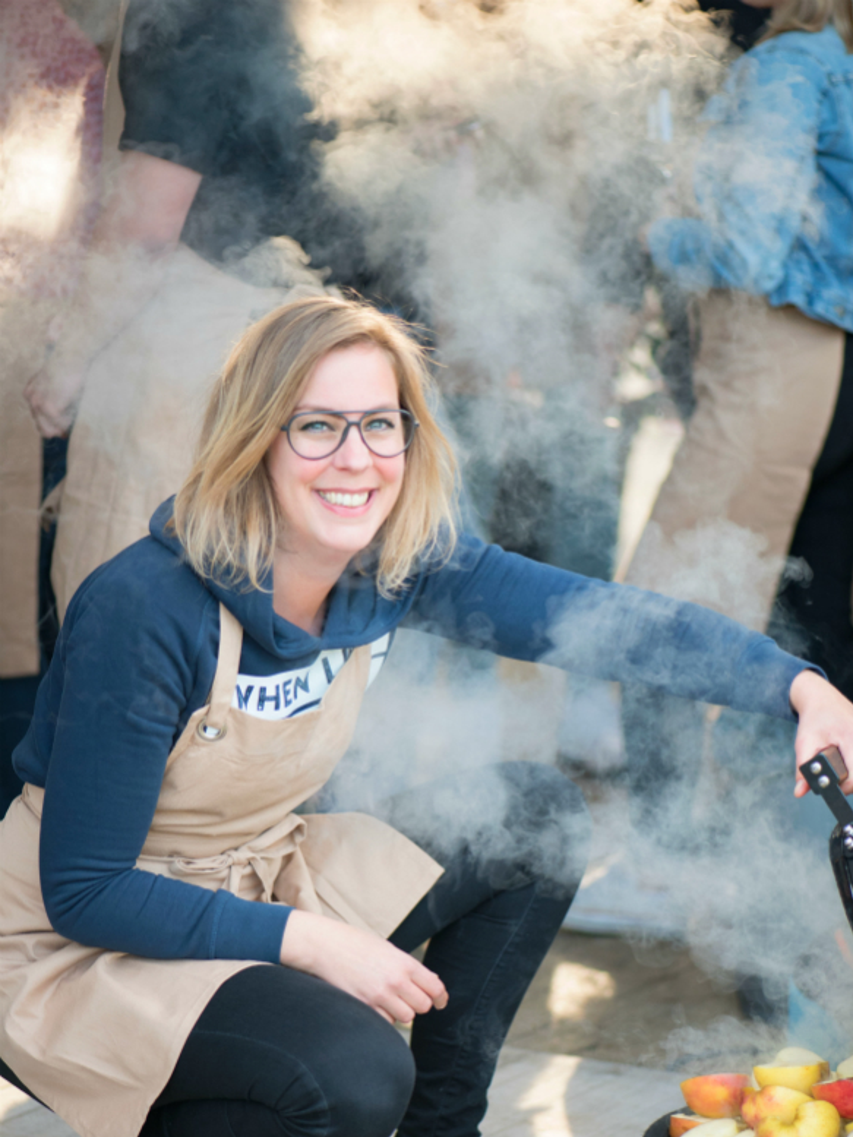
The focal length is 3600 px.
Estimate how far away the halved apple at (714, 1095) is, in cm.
350.3
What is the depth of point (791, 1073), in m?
3.479
